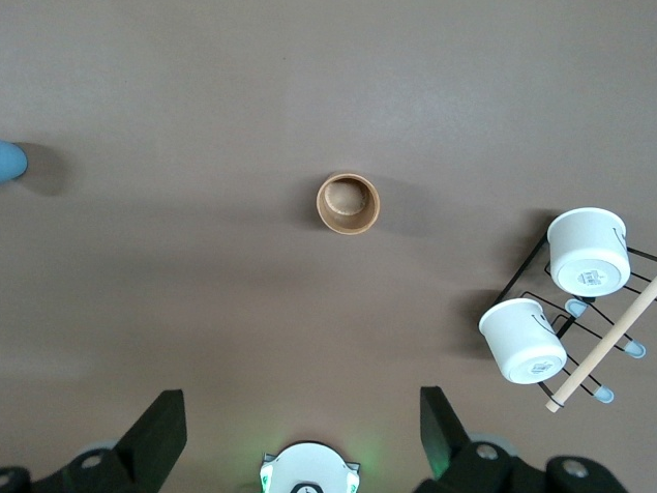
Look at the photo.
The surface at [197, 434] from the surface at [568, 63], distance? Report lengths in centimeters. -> 88.1 cm.
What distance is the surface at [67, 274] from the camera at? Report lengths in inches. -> 27.1 in.
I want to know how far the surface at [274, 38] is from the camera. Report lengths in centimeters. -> 58.5 cm.
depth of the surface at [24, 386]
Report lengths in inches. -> 29.4 in.
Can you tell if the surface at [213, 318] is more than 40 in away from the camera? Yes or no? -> No.
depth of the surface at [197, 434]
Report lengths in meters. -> 0.755 m.
